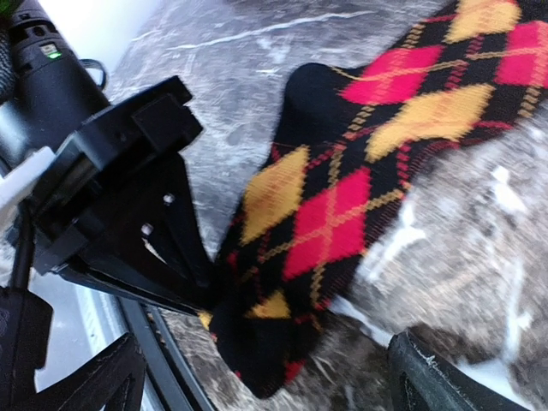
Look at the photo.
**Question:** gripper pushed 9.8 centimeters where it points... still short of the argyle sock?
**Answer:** No.

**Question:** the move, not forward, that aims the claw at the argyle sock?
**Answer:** Roughly 8.4 centimeters right and 9.6 centimeters up.

